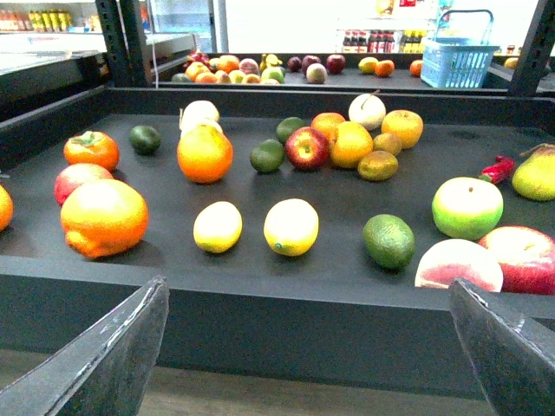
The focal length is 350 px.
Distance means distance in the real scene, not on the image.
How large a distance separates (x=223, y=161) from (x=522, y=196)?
20.01 inches

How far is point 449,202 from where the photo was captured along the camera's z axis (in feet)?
1.473

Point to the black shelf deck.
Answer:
[261, 321]

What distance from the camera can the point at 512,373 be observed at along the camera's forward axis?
76 mm

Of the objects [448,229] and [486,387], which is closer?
[486,387]

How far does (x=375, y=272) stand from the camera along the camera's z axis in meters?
0.404

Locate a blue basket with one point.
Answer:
[457,52]

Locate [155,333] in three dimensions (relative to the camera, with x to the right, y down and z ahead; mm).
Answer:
(-32, 32, 90)

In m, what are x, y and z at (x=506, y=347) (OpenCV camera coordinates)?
(0.052, 0.031, 0.077)

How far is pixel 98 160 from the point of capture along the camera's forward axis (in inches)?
24.26

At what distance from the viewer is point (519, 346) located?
0.074m

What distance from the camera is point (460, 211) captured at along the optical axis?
1.437ft

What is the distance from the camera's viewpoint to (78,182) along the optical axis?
492 mm

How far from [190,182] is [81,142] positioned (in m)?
0.205

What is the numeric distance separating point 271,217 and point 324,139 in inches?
11.70

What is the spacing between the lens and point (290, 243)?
403mm

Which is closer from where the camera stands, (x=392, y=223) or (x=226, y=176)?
(x=392, y=223)

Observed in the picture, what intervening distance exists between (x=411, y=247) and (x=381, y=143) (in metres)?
0.353

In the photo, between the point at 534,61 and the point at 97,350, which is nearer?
the point at 97,350
